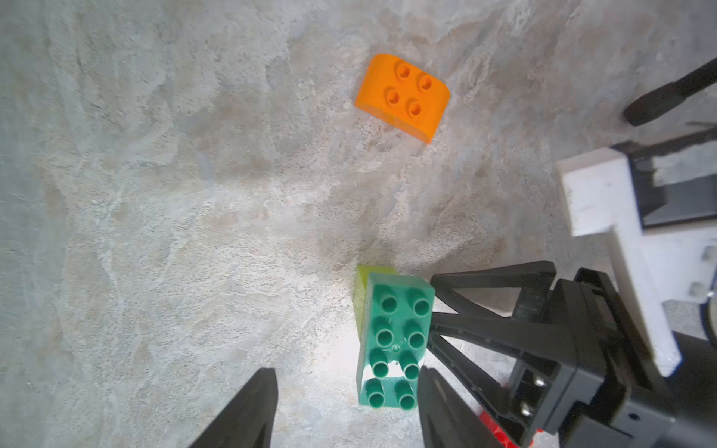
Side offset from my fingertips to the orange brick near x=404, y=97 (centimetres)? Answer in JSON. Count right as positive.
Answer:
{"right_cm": 3.6}
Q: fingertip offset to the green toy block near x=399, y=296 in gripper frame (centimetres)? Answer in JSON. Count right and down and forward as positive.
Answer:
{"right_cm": 2.5, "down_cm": -0.7, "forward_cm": 3.6}
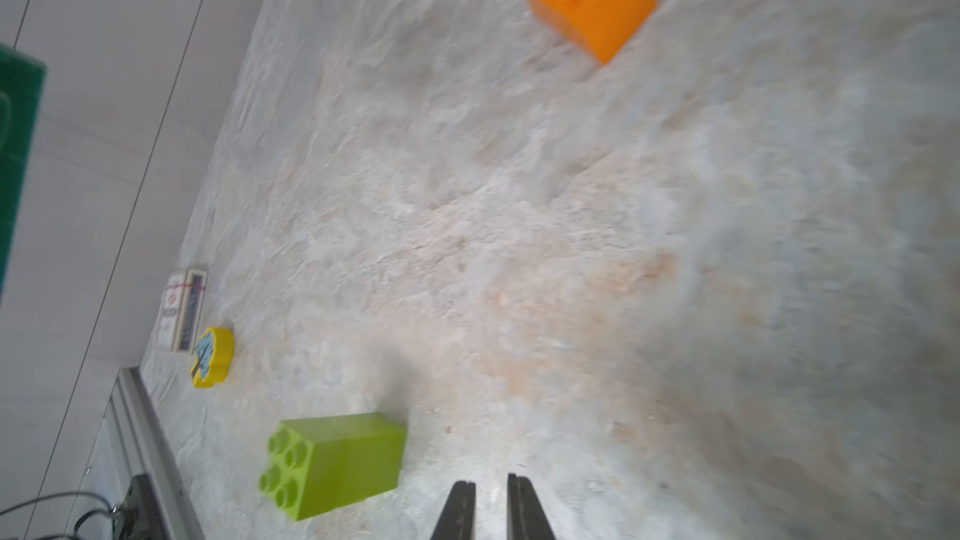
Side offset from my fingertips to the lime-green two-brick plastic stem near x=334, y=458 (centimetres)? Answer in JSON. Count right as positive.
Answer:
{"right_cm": -7.3}
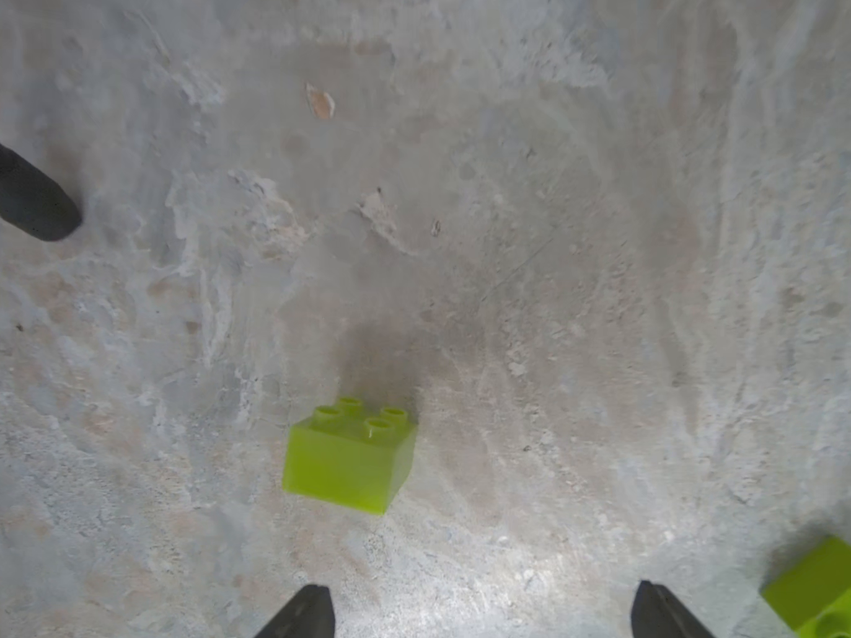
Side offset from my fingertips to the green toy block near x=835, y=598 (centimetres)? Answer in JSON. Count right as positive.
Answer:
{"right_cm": 10.9}
